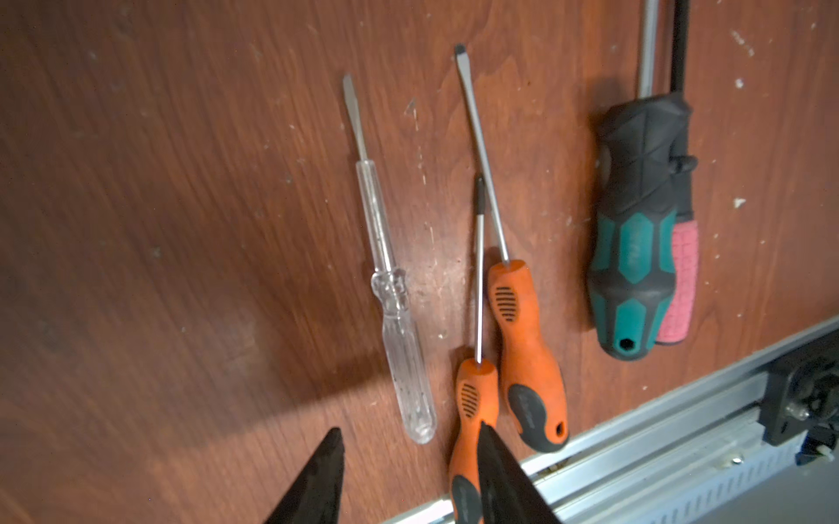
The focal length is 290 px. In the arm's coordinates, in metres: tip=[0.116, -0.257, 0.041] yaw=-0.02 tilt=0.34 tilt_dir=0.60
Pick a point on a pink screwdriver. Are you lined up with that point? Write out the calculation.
Pink screwdriver: pixel (680, 280)
Where the gripper would land: (393, 385)
Gap right in the image ~ 0.120 m
Gap up in the image ~ 0.036 m
Image right, in the arm's axes = (cos(yaw), sin(yaw)) = (cos(-0.02), sin(-0.02)) = (1.000, -0.020)
Image up, in the arm's axes = (-sin(yaw), cos(yaw)) = (0.020, 1.000)
Move = gap right * image right + gap up * image up = 0.120 * (1.000, -0.020) + 0.036 * (0.020, 1.000) = (0.121, 0.034) m
Goal = tip + move = (0.116, -0.257) + (0.121, 0.034) = (0.237, -0.223) m
Length of the move = sqrt(0.121**2 + 0.034**2) = 0.126 m
Lined up (within 0.02 m)? 0.126 >= 0.02, so no
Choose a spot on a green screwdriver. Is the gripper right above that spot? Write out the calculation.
Green screwdriver: pixel (636, 254)
Where the gripper would land: (393, 385)
Gap right in the image ~ 0.091 m
Gap up in the image ~ 0.049 m
Image right, in the arm's axes = (cos(yaw), sin(yaw)) = (cos(-0.02), sin(-0.02)) = (1.000, -0.020)
Image up, in the arm's axes = (-sin(yaw), cos(yaw)) = (0.020, 1.000)
Move = gap right * image right + gap up * image up = 0.091 * (1.000, -0.020) + 0.049 * (0.020, 1.000) = (0.092, 0.047) m
Goal = tip + move = (0.116, -0.257) + (0.092, 0.047) = (0.208, -0.210) m
Length of the move = sqrt(0.092**2 + 0.047**2) = 0.103 m
Lined up (within 0.02 m)? 0.103 >= 0.02, so no
